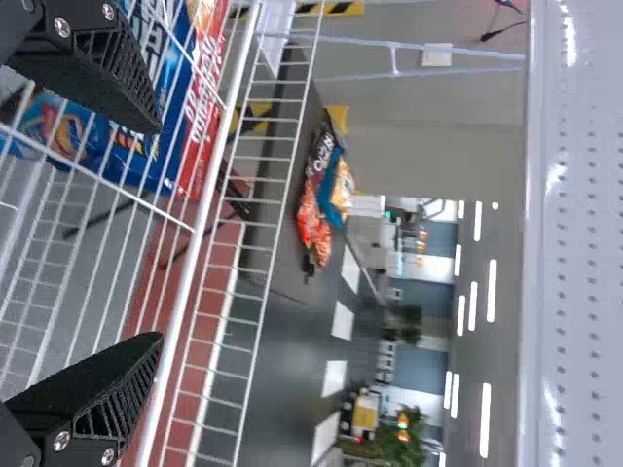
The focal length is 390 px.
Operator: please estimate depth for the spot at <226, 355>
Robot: 262.6 cm
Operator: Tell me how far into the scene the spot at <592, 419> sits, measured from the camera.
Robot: 28.8 cm
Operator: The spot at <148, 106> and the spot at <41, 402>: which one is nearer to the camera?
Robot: the spot at <41, 402>
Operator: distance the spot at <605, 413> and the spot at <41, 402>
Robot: 35.8 cm
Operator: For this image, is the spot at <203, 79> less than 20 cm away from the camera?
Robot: no
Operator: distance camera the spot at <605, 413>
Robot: 28.7 cm
